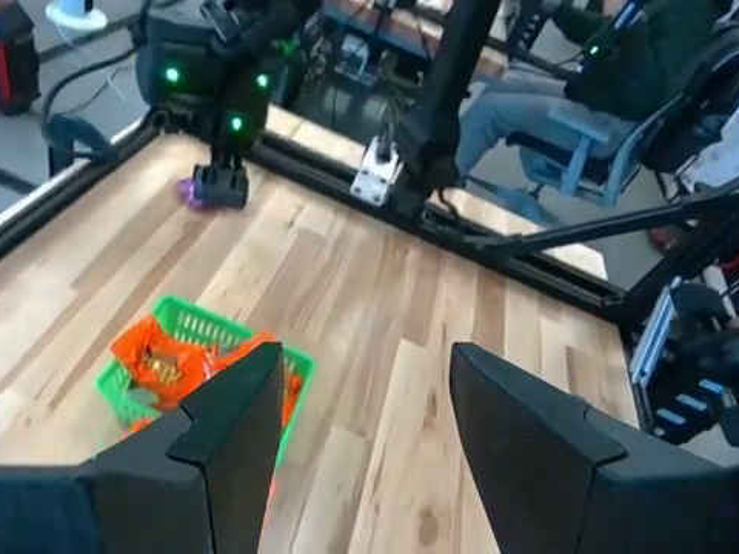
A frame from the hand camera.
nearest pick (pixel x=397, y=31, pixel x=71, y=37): pixel x=397, y=31
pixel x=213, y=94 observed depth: 17.6 in
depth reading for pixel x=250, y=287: 21.9 in
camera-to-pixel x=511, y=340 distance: 25.9 in
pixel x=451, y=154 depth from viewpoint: 26.3 in
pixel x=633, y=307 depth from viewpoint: 29.2 in
